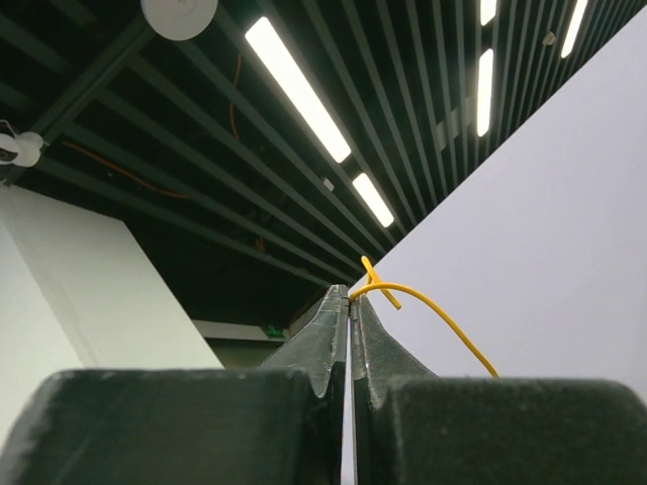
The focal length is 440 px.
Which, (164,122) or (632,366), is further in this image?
(164,122)

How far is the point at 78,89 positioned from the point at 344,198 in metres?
1.868

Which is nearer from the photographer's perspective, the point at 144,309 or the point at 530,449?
the point at 530,449

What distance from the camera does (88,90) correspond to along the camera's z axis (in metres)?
1.248

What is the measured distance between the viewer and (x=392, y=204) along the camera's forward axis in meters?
3.366

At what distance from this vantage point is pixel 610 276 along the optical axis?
642mm

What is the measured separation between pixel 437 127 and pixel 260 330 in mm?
1952

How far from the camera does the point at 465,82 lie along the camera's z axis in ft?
9.452

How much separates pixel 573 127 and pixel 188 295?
2.221 meters

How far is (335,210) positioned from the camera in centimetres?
296.0

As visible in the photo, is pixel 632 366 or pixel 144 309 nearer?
pixel 632 366

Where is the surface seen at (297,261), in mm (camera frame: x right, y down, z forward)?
(-176, 133, 3104)

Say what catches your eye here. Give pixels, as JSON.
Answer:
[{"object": "thin yellow cable", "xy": [433, 305]}]

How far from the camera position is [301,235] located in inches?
114.45

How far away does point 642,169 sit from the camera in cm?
65.8

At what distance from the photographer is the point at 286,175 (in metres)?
2.391

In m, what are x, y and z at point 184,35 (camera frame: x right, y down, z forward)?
(-0.407, -0.609, 1.313)

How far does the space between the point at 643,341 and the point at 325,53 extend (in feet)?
5.679
